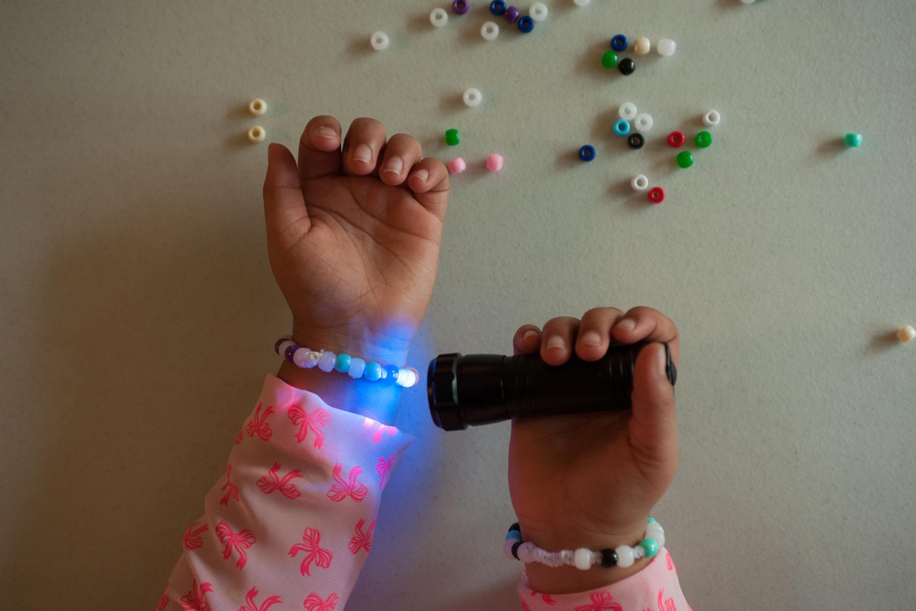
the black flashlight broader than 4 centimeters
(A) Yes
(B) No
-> B
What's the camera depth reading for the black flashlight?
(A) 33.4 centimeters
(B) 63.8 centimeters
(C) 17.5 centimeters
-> A
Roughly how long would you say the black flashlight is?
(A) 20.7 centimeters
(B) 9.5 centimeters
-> B
